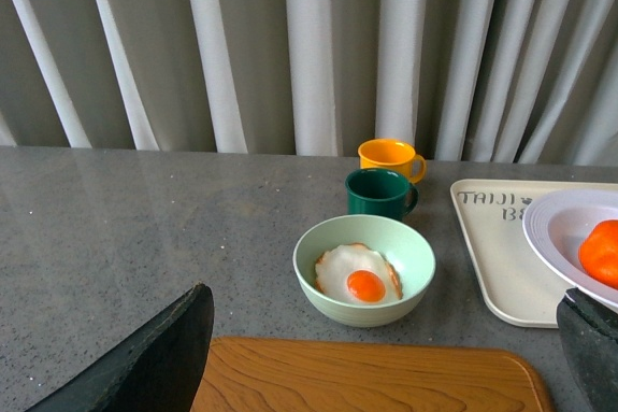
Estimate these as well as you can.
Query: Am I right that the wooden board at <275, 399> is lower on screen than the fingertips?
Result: Yes.
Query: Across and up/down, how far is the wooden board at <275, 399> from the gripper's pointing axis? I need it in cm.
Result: It's 5.8 cm left and 20.8 cm down in the gripper's frame.
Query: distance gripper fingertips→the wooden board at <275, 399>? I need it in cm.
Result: It measures 25.0 cm.
